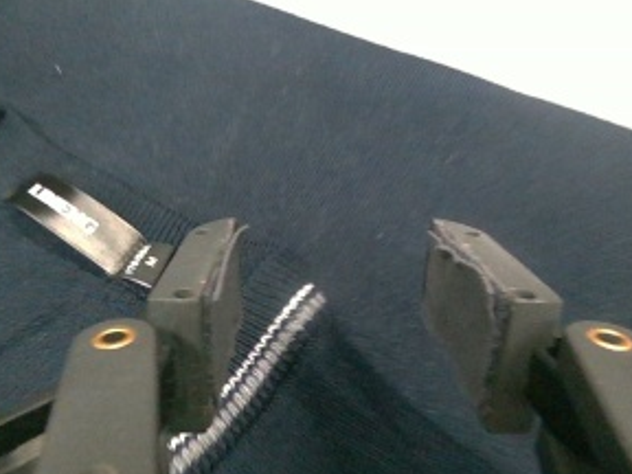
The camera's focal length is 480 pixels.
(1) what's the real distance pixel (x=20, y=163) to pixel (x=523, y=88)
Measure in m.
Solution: About 0.201 m, straight-line.
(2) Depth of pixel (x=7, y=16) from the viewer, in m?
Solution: It's roughly 0.218 m from the lens.
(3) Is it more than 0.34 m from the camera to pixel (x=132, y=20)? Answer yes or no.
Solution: no
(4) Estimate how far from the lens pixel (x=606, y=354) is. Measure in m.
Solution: Roughly 0.064 m from the viewpoint.
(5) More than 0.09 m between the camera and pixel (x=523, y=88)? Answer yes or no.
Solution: yes
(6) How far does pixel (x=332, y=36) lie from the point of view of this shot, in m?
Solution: It's roughly 0.192 m from the lens.
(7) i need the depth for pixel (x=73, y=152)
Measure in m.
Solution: I'd estimate 0.176 m.
